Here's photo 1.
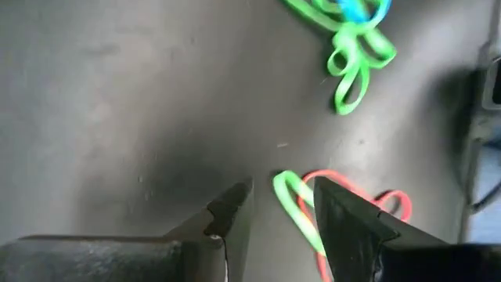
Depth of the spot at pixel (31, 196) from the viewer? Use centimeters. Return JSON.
{"value_cm": 11.2}
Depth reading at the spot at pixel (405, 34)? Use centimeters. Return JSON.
{"value_cm": 18.6}
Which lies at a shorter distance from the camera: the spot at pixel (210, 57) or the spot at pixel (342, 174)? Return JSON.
{"value": "spot at pixel (210, 57)"}
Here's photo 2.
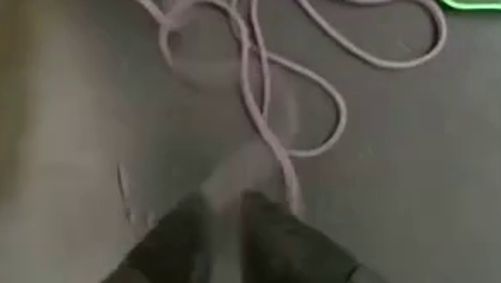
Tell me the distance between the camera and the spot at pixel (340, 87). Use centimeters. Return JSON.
{"value_cm": 21.4}
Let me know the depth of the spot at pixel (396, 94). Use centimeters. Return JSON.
{"value_cm": 21.7}
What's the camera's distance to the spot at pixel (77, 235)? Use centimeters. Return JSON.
{"value_cm": 19.8}
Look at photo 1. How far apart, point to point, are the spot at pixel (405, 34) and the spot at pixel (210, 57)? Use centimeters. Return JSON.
{"value_cm": 14.8}
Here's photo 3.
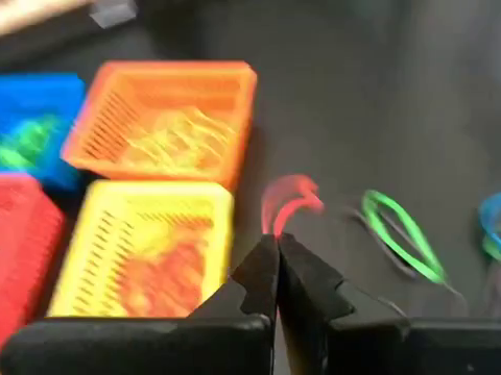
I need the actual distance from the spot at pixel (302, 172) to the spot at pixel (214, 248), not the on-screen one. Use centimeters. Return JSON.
{"value_cm": 11.9}
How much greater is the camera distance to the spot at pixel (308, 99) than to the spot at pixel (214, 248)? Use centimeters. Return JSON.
{"value_cm": 11.0}
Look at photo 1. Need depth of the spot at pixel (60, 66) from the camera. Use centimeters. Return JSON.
{"value_cm": 11.6}
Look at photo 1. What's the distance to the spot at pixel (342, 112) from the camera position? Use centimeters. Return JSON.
{"value_cm": 16.4}
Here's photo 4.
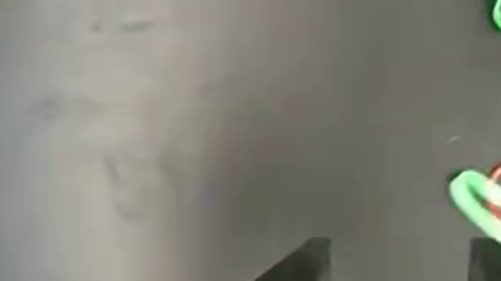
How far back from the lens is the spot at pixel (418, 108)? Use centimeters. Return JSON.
{"value_cm": 25.4}
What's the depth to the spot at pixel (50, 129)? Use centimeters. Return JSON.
{"value_cm": 24.8}
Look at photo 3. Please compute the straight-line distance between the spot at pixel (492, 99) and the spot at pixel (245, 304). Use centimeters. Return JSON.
{"value_cm": 34.4}
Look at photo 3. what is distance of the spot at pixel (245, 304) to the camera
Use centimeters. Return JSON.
{"value_cm": 6.1}
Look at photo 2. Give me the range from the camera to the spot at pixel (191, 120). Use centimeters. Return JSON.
{"value_cm": 20.6}
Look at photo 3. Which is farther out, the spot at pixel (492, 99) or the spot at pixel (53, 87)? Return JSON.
{"value": "spot at pixel (53, 87)"}
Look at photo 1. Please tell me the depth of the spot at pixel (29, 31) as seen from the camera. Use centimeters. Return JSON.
{"value_cm": 11.2}
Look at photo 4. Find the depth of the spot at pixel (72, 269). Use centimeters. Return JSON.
{"value_cm": 24.7}
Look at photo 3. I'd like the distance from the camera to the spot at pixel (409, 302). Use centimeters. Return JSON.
{"value_cm": 24.7}
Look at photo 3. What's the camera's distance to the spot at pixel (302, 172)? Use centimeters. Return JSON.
{"value_cm": 31.0}
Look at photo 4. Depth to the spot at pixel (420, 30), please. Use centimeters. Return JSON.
{"value_cm": 25.5}
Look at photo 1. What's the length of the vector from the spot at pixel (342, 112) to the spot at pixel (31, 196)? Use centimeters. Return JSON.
{"value_cm": 17.1}
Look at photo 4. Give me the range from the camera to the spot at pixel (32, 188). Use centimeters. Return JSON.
{"value_cm": 24.7}
